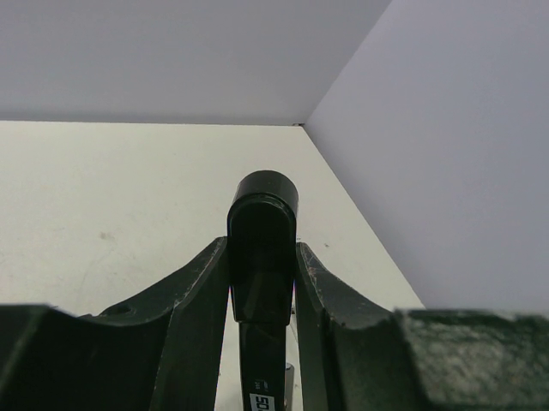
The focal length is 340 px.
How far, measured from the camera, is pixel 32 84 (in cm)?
55.3

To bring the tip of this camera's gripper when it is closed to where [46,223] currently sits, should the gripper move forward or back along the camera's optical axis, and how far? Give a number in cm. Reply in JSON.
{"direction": "forward", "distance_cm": 35.5}

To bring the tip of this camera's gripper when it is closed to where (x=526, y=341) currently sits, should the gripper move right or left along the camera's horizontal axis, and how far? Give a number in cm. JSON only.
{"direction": "right", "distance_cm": 3.2}

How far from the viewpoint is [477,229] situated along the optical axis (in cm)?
72.5

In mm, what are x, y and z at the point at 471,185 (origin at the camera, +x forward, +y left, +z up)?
(723, -429, 52)

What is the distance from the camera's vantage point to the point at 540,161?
62.6 cm

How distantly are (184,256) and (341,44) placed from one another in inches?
25.09

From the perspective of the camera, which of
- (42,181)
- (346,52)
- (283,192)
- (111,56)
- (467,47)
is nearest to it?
(283,192)

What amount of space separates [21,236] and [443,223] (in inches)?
32.08

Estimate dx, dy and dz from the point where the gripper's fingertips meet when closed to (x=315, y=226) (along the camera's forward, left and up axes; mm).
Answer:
(633, -103, -23)

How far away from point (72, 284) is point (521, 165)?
811mm

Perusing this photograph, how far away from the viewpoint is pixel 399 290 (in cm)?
78.8

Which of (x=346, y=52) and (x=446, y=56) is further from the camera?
(x=346, y=52)

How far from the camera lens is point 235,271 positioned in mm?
102

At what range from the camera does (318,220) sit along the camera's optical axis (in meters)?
0.800

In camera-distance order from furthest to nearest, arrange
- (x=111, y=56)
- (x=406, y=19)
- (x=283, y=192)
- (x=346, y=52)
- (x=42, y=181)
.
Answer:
(x=346, y=52) → (x=406, y=19) → (x=111, y=56) → (x=42, y=181) → (x=283, y=192)

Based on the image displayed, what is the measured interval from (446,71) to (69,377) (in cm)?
86.0

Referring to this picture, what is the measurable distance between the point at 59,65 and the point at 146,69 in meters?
0.142

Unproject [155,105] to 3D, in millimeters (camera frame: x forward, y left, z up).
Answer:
(715, 249, 221)

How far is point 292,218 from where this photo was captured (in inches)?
4.97

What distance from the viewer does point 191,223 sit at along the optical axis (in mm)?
628

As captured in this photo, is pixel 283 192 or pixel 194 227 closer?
pixel 283 192

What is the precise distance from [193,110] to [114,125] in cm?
17.9

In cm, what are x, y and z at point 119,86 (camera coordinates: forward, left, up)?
(63.6, 29.1, 23.3)

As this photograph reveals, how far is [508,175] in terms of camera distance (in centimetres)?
66.9

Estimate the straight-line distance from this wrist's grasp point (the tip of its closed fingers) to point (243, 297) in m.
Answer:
0.066
